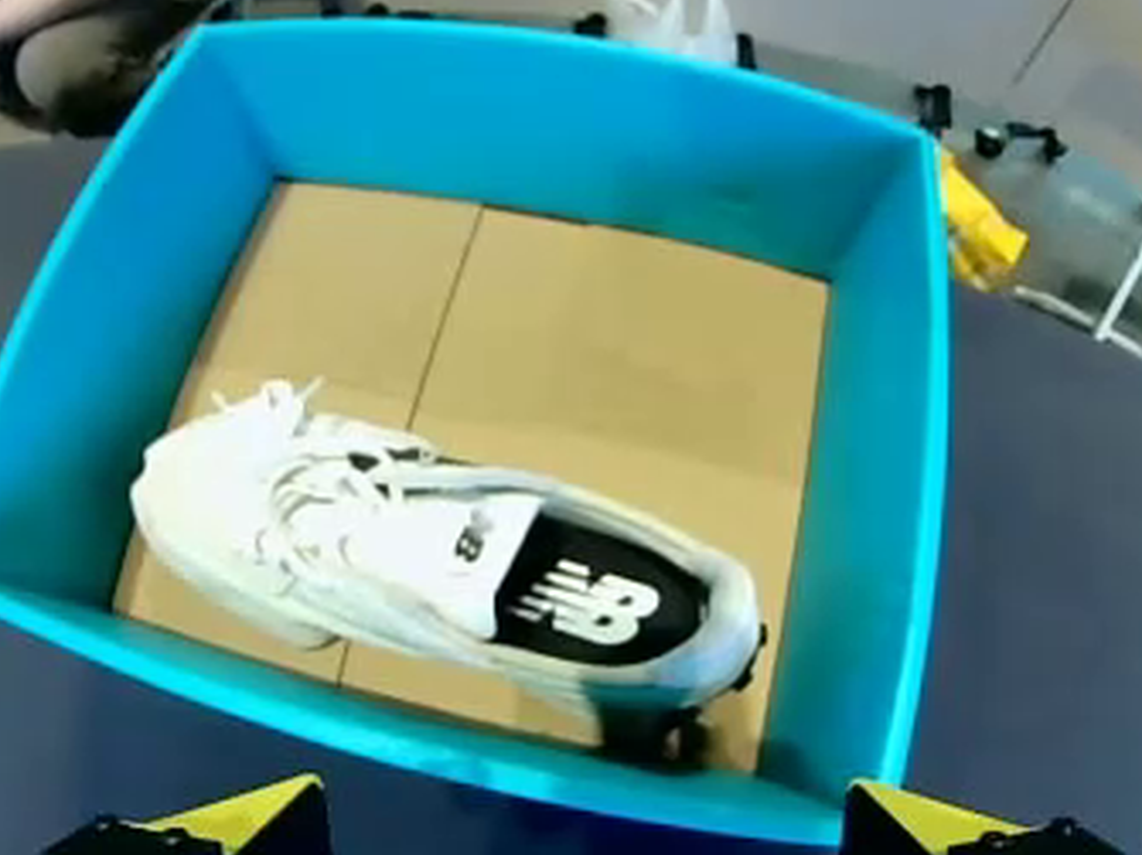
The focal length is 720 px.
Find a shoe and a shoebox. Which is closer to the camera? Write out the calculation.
Shoe: pixel (322, 526), depth ≈ 25.9 cm
Shoebox: pixel (663, 206), depth ≈ 36.7 cm
Compare the depths: 25.9 < 36.7
Closer: shoe
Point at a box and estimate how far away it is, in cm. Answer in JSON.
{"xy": [768, 172], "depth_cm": 31.9}
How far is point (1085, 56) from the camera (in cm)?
105.7
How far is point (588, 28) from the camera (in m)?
1.329
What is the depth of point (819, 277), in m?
0.393
